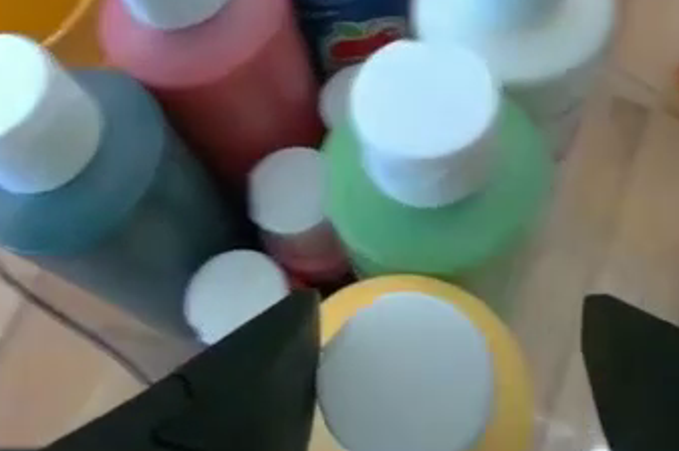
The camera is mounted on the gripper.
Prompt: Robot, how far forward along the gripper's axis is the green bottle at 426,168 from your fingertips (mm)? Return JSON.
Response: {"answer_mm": 14}

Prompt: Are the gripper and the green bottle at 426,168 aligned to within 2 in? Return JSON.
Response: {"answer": true}

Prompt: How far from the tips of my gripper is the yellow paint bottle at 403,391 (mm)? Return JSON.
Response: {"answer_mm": 21}

